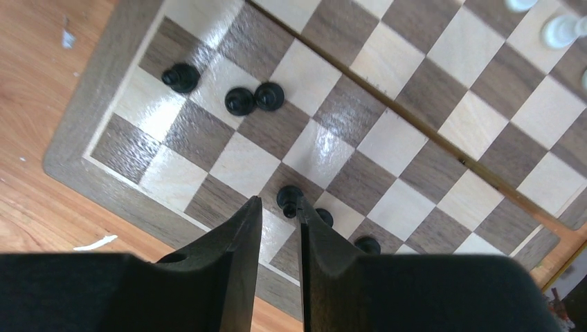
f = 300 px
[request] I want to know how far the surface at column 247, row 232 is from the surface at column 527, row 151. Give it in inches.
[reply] 6.6
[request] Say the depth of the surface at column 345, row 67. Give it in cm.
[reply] 15.7
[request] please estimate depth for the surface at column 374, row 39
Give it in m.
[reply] 0.154
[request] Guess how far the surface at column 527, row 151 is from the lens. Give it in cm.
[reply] 16.8
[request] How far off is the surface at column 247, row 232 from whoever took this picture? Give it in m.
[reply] 0.098
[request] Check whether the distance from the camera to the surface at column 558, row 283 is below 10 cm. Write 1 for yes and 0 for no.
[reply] 0
